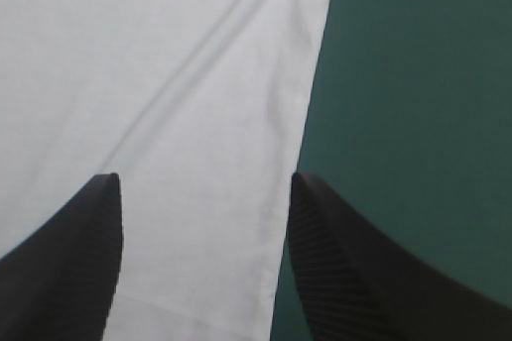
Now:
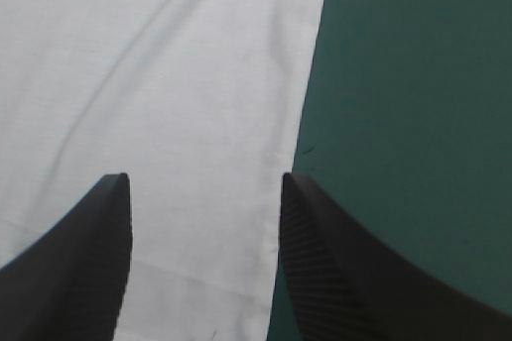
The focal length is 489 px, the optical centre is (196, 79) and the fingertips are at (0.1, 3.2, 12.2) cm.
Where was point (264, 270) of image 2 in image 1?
[262, 313]
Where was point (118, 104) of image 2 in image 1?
[133, 161]
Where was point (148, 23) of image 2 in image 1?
[161, 90]
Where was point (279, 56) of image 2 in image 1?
[275, 121]
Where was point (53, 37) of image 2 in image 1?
[77, 100]
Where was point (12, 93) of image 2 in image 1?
[38, 149]
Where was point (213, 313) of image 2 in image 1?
out of view
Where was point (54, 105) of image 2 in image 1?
[75, 161]
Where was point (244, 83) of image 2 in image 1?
[245, 144]
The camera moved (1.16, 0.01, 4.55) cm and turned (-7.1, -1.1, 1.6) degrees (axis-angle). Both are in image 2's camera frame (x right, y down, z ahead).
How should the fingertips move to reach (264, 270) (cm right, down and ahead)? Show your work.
Match in image 1: (262, 313)
Lens distortion: small
Without the rotation = (262, 313) rotated by (7.1, 1.1, -1.6) degrees = (274, 241)
Disparity in y = 241 − 270 = -29 px
Pixels from centre = 241 − 79 = 162 px
Depth = (focal length × move down − pixels from centre × move ahead) ÷ disparity = (489 × 0.01 − 162 × 4.55) ÷ (-29) = (4.89 − 737.1) ÷ (-29) = -732.21 ÷ (-29) = 25.2 cm
Right of the camera = (x − centre x) × depth ÷ focal length = (264 − 196) × 25.2 ÷ 489 = 3.5 cm
Down from the camera = (y − centre y) × depth ÷ focal length = (270 − 79) × 25.2 ÷ 489 = 9.8 cm
Offset = (right, down, depth) − fingertips = (3.5, 9.8, 25.2) − (0.1, 3.2, 12.2) = (3.4, 6.6, 13.0) cm
Between the fingers? no
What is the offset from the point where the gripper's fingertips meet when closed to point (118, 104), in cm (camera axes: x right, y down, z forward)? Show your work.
Match in image 1: (133, 161)
Lens distortion: small
Without the rotation = (133, 161) rotated by (7.1, 1.1, -1.6) degrees = (145, 101)
Disparity in x = 145 − 118 = 27 px
Pixels from centre = 145 − 196 = -51 px
Depth = (focal length × move right − pixels from centre × move ahead) ÷ disparity = (489 × 1.16 − (-51) × 4.55) ÷ 27 = (567.24 − (-232.05)) ÷ 27 = 799.29 ÷ 27 = 29.6 cm
Right of the camera = (x − centre x) × depth ÷ focal length = (118 − 196) × 29.6 ÷ 489 = -4.7 cm
Down from the camera = (y − centre y) × depth ÷ focal length = (104 − 79) × 29.6 ÷ 489 = 1.5 cm
Offset = (right, down, depth) − fingertips = (-4.7, 1.5, 29.6) − (0.1, 3.2, 12.2) = (-4.8, -1.7, 17.4) cm
Between the fingers? no
